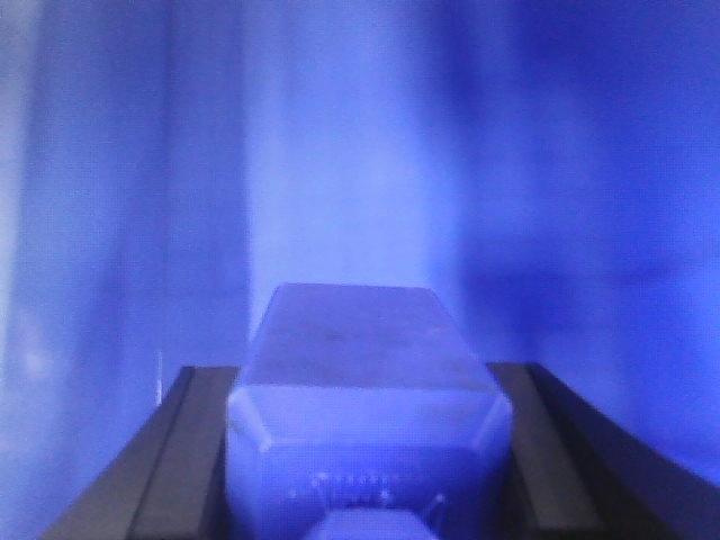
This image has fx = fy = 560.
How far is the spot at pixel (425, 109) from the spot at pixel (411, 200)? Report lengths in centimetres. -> 7 centimetres
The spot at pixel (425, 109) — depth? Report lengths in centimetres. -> 40 centimetres
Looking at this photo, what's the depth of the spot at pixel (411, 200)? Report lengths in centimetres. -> 37 centimetres
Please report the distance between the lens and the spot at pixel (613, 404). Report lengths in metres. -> 0.30 metres
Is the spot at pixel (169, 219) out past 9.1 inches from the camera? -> Yes
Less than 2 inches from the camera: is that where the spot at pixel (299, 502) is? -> No
